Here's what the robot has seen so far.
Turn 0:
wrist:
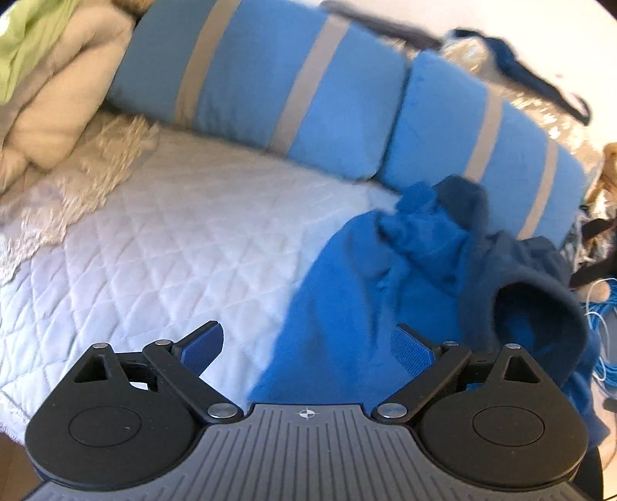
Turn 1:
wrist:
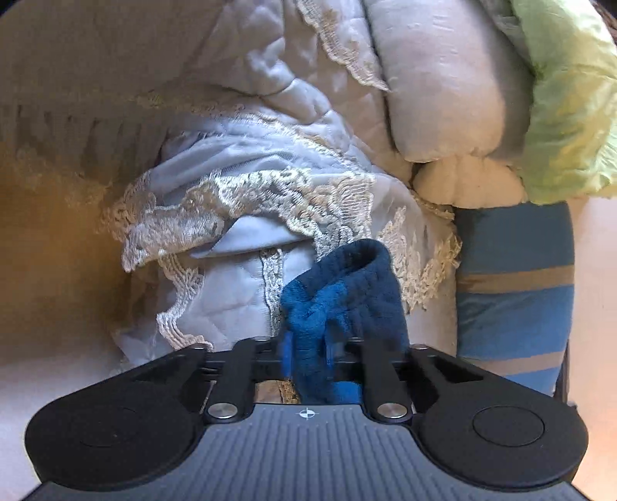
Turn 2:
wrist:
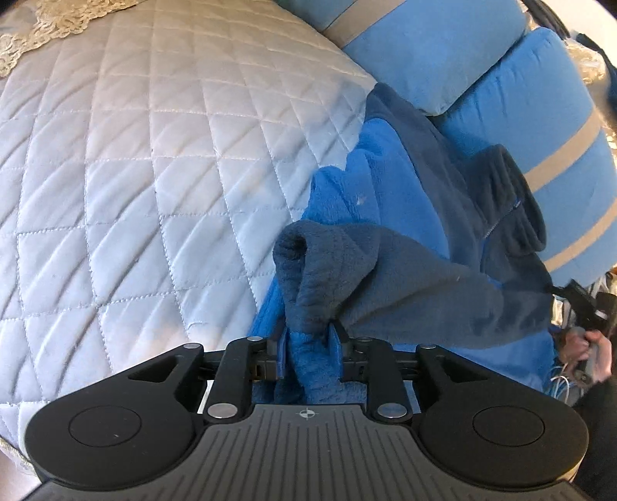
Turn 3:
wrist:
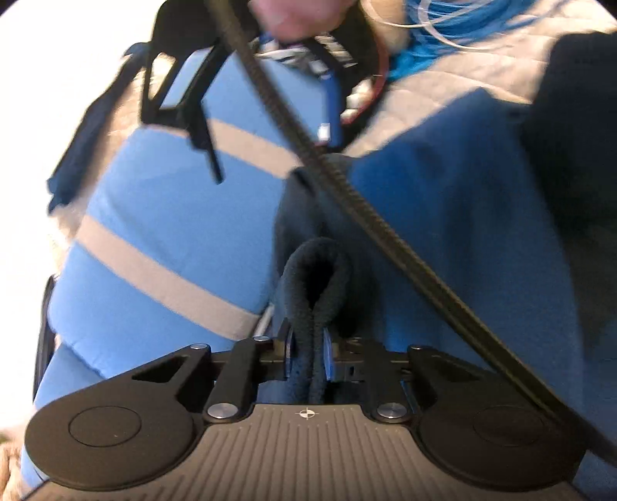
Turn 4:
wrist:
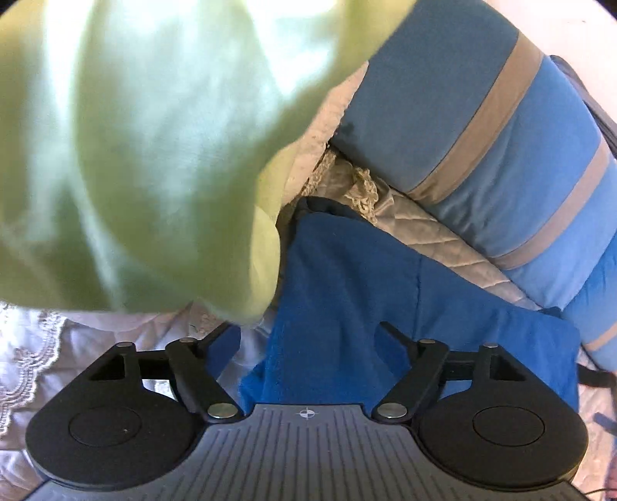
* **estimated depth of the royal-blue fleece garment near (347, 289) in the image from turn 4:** 24 centimeters
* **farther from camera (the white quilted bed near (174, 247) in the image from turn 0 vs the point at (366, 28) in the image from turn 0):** The point at (366, 28) in the image from turn 0
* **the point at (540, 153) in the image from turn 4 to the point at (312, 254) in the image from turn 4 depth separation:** 5 centimeters
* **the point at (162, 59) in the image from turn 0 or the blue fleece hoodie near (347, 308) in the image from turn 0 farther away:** The point at (162, 59) in the image from turn 0
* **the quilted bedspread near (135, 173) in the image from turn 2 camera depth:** 15 centimeters
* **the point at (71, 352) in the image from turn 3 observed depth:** 36 centimeters
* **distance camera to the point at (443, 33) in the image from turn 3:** 24 centimeters
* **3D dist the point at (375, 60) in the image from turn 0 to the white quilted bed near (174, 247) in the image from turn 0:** 49 centimeters
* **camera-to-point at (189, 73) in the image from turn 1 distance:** 17 centimeters
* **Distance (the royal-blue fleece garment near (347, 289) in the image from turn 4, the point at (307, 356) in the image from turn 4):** 7 centimeters
